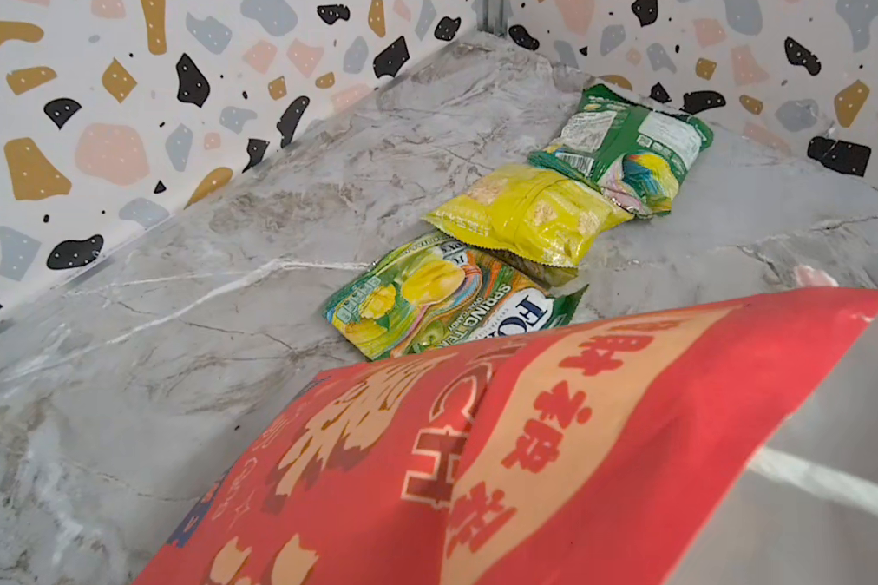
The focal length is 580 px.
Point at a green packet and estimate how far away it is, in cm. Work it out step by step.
Pixel: (626, 147)
Edge pixels: (569, 118), (685, 176)
Size in pixels = √((685 − 569)² + (176 − 118)²) = 130 px
Physical size ≈ 12.1 cm
Depth = focal length × physical size / size in pixels = 580 × 12.1 / 130 = 54.0 cm
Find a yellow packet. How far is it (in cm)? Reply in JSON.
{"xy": [528, 213], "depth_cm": 45.1}
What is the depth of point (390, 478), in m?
0.132
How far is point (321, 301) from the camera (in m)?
0.465
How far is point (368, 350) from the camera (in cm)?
42.3
